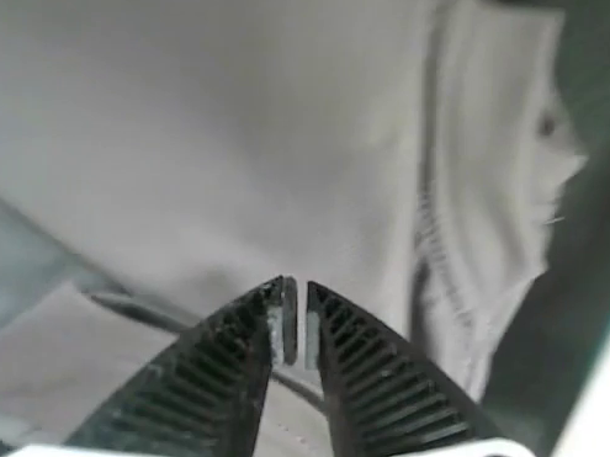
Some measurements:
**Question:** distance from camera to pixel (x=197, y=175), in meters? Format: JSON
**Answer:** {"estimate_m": 0.154}

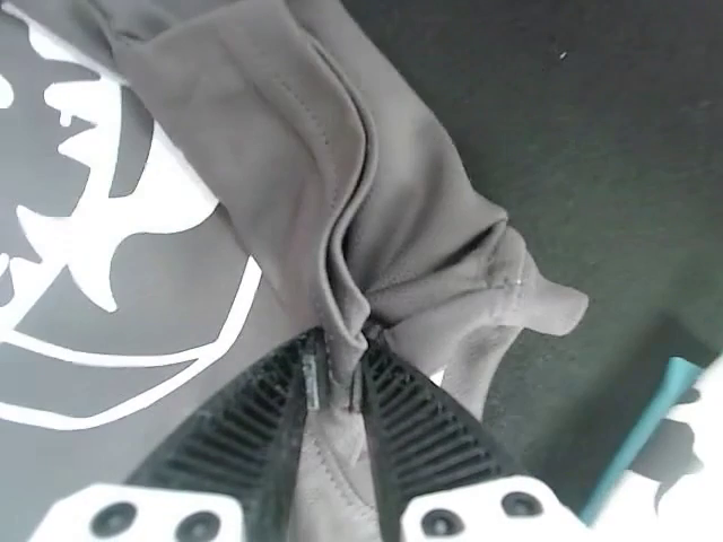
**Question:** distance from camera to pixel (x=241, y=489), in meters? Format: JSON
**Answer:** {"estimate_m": 0.083}

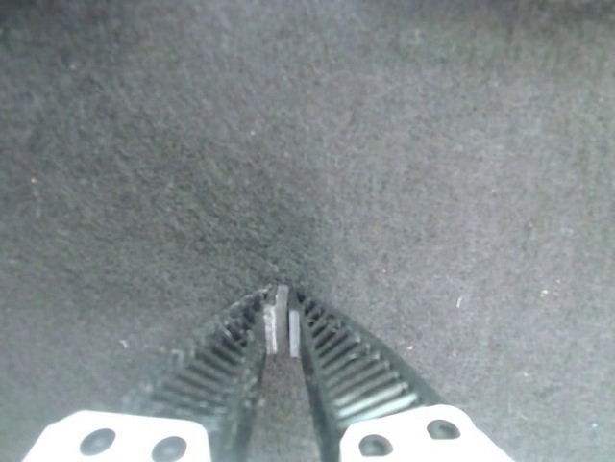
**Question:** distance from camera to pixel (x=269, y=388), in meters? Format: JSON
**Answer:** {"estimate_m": 0.150}

